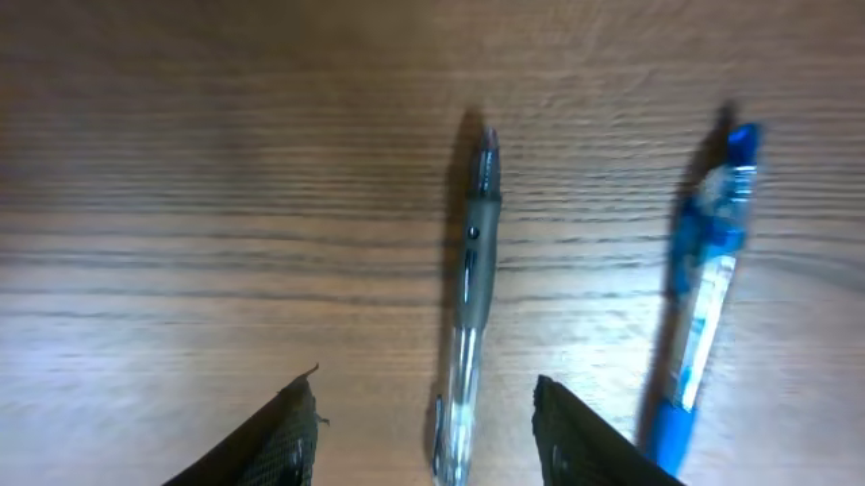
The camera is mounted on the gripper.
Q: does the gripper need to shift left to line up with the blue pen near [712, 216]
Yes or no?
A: No
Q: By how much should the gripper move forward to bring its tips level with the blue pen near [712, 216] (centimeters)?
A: 4.4 centimeters
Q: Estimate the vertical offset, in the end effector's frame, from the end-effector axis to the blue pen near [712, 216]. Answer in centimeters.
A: 2.6 centimeters up
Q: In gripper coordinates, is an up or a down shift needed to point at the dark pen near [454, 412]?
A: Down
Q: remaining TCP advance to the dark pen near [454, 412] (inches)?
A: 1.7 inches
